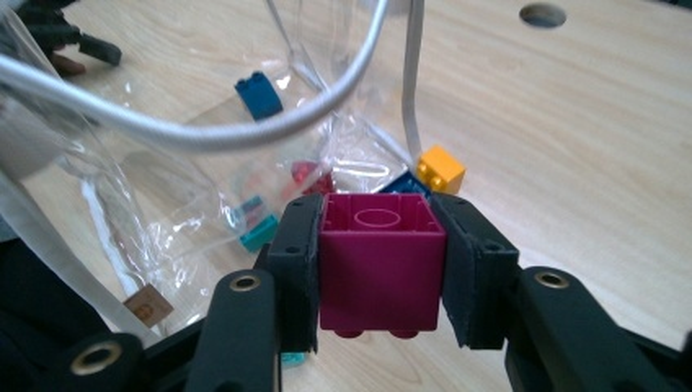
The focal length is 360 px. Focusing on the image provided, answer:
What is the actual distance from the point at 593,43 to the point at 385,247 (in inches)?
16.27

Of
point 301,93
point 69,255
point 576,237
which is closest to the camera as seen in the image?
point 69,255

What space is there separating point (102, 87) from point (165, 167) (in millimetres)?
166

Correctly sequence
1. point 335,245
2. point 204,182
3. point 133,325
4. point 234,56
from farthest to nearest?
point 234,56
point 204,182
point 133,325
point 335,245

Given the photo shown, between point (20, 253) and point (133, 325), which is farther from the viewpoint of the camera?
point (20, 253)

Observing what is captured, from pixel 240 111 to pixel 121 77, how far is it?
0.172 meters

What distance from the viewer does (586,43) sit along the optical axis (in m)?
0.369

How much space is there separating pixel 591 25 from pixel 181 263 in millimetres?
476

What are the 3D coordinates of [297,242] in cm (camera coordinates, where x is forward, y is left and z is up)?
(7.8, 1.0, -1.0)

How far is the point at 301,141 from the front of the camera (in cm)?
33.6

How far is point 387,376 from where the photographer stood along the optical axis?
0.745 feet

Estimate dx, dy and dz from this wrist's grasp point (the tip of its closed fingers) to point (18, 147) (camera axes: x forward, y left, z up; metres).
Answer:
(0.021, 0.133, 0.025)

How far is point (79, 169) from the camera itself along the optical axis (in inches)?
13.58

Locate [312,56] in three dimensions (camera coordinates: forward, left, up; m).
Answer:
(0.400, 0.037, 0.158)

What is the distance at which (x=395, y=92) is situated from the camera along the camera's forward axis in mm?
358

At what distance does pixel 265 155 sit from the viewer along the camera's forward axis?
331 mm

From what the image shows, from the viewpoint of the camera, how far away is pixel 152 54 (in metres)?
0.432

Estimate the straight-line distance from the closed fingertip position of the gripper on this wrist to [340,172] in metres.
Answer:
0.203

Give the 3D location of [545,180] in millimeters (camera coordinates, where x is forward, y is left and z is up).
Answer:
(290, -164, 13)

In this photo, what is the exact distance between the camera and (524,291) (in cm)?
6.7

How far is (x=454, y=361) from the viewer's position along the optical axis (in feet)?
0.747

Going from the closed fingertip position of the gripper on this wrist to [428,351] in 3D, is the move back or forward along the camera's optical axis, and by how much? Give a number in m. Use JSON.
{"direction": "forward", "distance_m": 0.120}

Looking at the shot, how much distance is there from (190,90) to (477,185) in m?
0.316

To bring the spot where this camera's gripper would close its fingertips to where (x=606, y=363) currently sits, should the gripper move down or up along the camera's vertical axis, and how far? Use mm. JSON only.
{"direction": "down", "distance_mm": 17}

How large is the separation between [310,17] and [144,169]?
0.268 metres

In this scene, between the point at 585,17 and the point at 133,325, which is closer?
the point at 133,325

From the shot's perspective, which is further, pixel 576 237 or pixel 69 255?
pixel 576 237
